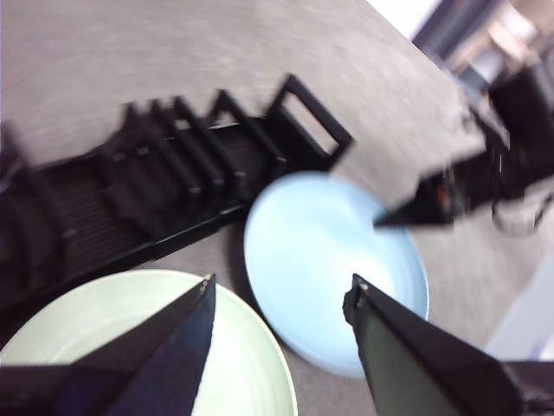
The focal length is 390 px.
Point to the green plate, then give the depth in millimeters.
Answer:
(252, 365), 318 millimeters

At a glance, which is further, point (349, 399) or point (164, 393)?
point (349, 399)

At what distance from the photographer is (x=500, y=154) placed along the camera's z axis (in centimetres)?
36.1

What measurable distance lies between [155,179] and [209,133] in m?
0.068

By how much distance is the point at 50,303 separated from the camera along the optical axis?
0.923ft

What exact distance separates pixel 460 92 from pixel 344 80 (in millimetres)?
346

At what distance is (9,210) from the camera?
0.275 meters

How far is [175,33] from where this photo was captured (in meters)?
0.568

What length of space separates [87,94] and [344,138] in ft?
0.940

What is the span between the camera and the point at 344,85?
684 millimetres

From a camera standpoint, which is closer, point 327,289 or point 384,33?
point 327,289

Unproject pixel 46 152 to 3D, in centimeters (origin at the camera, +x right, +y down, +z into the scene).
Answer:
(-22.0, -5.3, 36.7)

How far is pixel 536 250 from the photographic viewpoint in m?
0.616

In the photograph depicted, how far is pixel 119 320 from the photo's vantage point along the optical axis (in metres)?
0.297

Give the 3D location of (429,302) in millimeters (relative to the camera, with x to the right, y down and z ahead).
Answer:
(168, 109, 455)

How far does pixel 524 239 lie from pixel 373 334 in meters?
0.621

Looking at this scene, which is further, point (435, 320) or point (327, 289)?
point (435, 320)

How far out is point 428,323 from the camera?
0.095 meters

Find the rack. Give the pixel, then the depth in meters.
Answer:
[148,182], 0.365 meters
